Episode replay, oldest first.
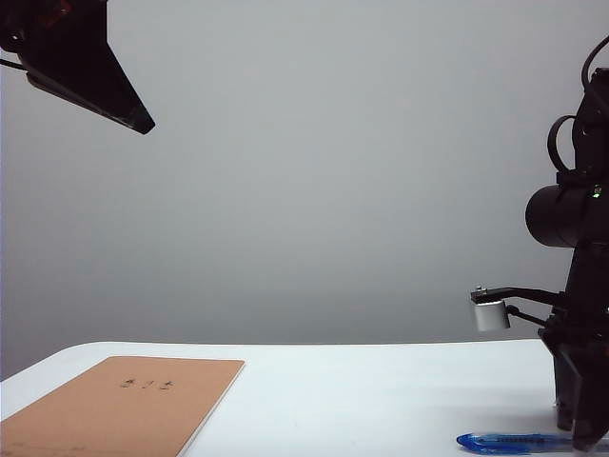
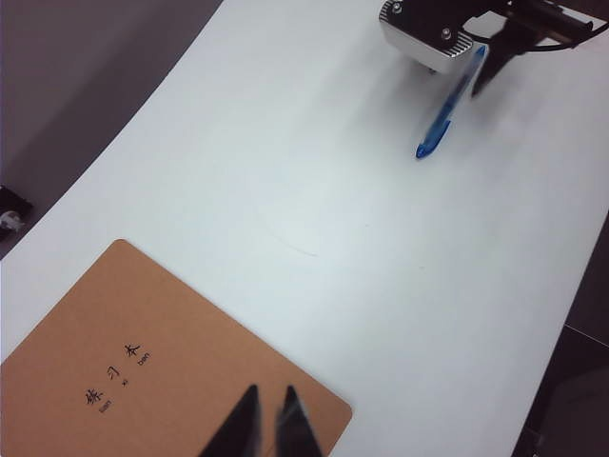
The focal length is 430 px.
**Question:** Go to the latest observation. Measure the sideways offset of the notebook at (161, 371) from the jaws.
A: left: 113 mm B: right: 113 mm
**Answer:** A

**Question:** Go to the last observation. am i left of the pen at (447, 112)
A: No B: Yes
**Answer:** B

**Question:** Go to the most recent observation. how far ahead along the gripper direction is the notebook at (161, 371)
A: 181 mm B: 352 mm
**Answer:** A

